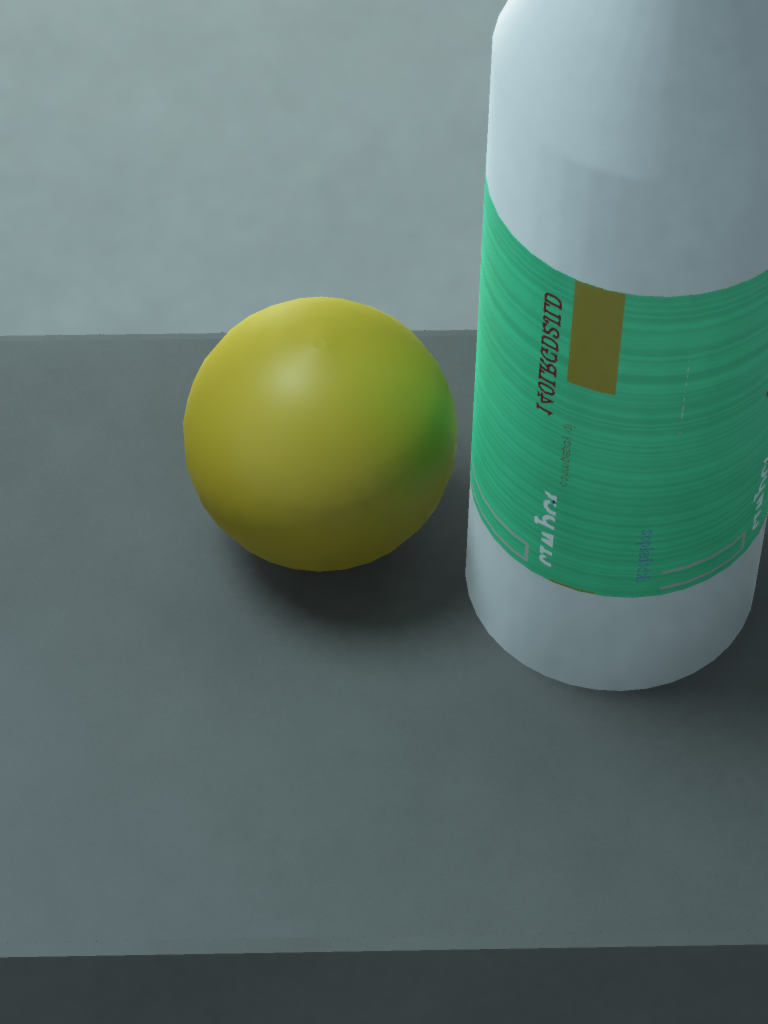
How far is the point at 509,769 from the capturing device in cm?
80.1

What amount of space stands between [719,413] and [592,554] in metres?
0.057

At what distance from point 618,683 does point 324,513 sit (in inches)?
3.48

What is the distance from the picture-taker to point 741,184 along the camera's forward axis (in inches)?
26.56

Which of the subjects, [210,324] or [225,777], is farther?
[210,324]

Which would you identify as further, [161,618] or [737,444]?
[161,618]

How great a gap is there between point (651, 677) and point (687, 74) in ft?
0.668

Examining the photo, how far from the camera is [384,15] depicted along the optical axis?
1.548 meters

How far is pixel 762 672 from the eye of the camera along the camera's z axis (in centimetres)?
82.1

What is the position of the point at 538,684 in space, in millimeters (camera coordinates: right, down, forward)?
(39, 44, 818)

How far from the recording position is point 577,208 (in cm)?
68.5

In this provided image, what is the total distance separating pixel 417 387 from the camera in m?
0.800

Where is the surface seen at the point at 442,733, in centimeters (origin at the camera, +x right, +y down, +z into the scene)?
(1.5, 5.6, 80.8)

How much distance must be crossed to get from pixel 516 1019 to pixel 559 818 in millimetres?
52

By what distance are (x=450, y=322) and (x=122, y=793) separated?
0.960 m

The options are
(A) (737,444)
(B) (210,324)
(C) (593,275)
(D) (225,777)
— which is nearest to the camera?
(C) (593,275)

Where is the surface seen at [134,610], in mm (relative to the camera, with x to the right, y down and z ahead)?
(-65, 26, 831)

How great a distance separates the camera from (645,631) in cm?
79.7

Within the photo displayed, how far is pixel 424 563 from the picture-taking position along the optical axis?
0.841 metres

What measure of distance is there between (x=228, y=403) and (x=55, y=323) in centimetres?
89.7

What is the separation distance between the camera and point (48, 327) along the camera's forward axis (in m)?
1.681

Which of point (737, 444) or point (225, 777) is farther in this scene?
point (225, 777)

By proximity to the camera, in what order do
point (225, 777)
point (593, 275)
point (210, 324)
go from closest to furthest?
1. point (593, 275)
2. point (225, 777)
3. point (210, 324)
